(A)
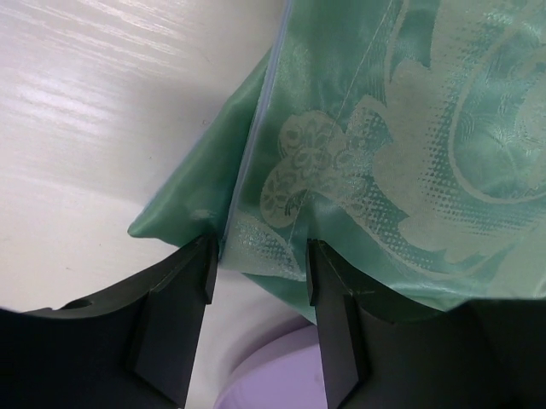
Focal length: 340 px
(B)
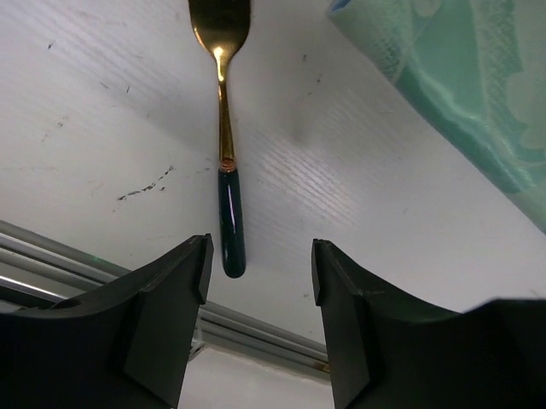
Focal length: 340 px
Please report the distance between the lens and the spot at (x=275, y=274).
23.2 centimeters
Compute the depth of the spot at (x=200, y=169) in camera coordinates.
17.5 centimeters
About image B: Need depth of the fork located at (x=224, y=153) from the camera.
16.4 centimeters
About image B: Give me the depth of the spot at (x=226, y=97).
15.0 centimeters
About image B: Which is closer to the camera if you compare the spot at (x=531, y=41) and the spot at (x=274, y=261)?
the spot at (x=531, y=41)
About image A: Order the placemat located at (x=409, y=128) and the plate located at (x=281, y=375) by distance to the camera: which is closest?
the placemat
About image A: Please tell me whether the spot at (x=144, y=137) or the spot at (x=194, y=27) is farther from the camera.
the spot at (x=144, y=137)
